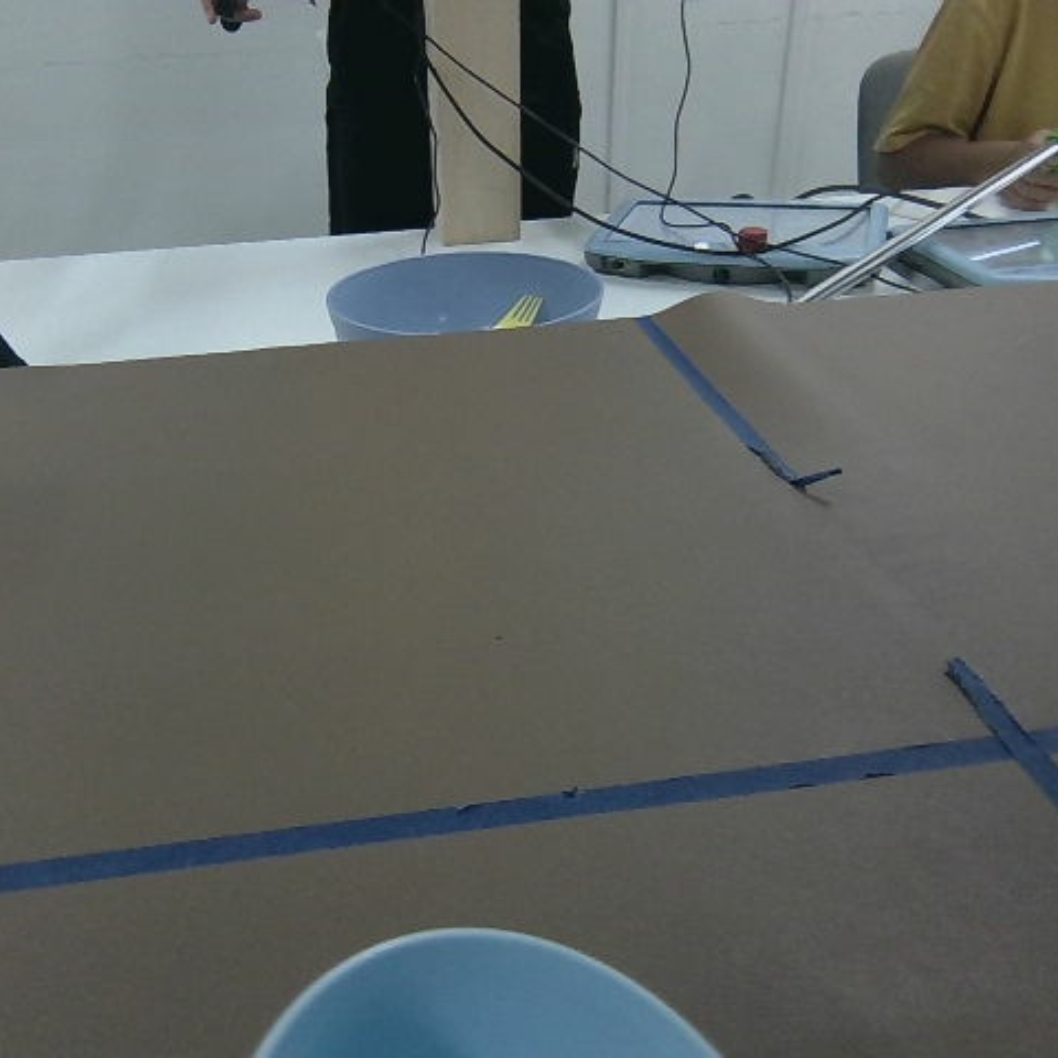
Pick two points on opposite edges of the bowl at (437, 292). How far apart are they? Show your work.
Actual span ~ 19.8 cm
Edges: (327, 302), (599, 280)
Span in pixels = sqrt((599 - 327)**2 + (302 - 280)**2) = 273 px
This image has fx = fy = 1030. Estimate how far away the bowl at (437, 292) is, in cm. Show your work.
Distance = focal length * actual span / span in pixels = 1030 * 19.8 / 273 = 74.7 cm
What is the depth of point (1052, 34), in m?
1.312
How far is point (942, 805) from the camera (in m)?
0.284
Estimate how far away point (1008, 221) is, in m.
1.071
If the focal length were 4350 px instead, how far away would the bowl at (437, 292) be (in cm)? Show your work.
Distance = focal length * actual span / span in pixels = 4350 * 19.8 / 273 = 315.5 cm
